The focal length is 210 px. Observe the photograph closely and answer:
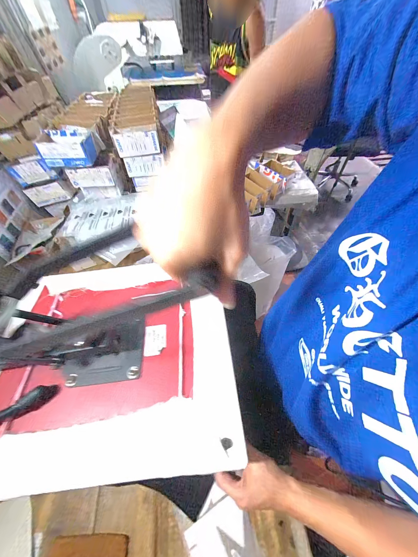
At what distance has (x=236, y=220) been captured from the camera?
15.6 cm

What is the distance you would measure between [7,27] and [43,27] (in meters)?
0.364

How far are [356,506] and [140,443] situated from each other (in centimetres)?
33.7

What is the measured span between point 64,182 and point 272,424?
3.608 feet

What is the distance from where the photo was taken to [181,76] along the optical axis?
5.871 feet

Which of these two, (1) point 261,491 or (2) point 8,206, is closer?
(1) point 261,491

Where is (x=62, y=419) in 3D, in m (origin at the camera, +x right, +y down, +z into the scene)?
(-0.249, 0.239, 0.351)

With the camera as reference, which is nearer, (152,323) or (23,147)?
(152,323)

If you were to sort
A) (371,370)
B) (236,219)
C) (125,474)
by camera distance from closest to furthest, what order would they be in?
(236,219) → (371,370) → (125,474)

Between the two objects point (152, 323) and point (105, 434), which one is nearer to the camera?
point (105, 434)

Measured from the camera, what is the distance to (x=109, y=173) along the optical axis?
80.9cm

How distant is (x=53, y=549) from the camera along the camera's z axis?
0.400 meters

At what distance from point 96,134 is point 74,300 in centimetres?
63.5

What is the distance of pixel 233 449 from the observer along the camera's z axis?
0.314 m

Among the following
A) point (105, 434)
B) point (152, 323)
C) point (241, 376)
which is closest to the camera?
point (105, 434)

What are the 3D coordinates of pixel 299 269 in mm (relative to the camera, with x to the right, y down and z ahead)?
(817, -78, 1859)

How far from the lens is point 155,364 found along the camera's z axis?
395 mm

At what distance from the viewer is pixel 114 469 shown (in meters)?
0.309

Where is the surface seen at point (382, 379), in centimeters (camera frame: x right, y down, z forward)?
(15.6, 9.1, 18.6)

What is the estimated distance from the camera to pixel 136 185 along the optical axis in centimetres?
93.0

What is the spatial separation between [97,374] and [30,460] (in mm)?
141

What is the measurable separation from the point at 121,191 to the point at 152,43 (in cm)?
165.1

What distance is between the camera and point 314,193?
110.0 cm
